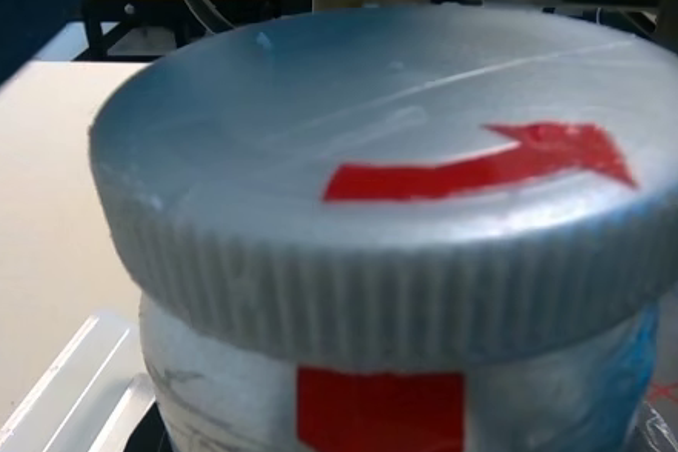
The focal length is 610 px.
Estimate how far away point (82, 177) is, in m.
0.50
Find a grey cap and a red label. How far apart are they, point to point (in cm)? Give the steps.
Grey cap: pixel (423, 188), depth ~ 5.3 cm
Red label: pixel (549, 148), depth ~ 5.7 cm
Gap across the image ~ 1.3 cm
Depth gap = 5.7 - 5.3 = 0.4 cm
Straight-line distance = sqrt(gap across the image**2 + depth gap**2) = sqrt(1.3**2 + 0.4**2) = 1.4 cm
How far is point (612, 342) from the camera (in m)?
0.06
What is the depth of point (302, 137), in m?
0.06
